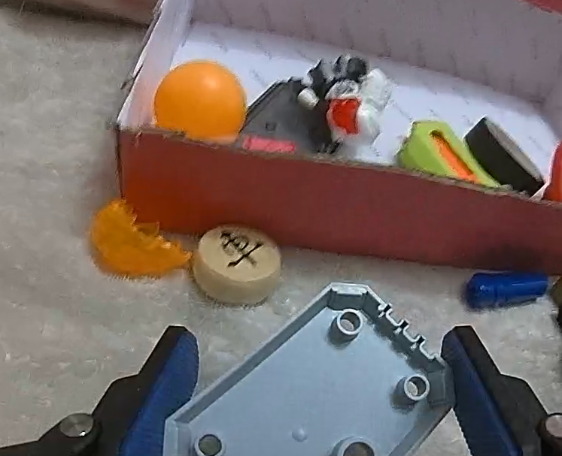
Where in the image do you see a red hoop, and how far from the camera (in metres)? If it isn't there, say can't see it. can't see it
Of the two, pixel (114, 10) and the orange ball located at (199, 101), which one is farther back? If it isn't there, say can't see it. Pixel (114, 10).
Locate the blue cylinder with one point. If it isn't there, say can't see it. (502, 288)
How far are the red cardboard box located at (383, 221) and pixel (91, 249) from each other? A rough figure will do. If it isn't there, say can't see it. 0.11 metres.
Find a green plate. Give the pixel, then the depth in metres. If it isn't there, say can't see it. can't see it
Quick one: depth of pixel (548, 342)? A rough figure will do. 0.17 metres.
